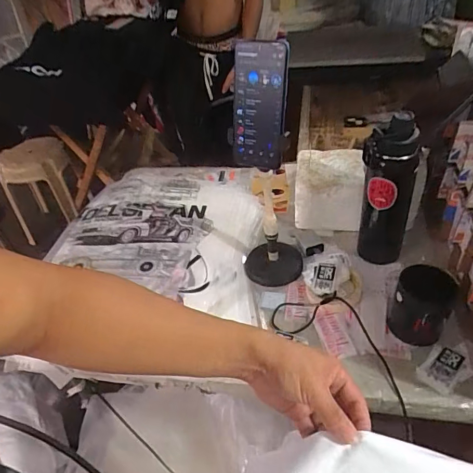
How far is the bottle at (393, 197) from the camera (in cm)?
70.3
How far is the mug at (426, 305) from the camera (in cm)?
61.5
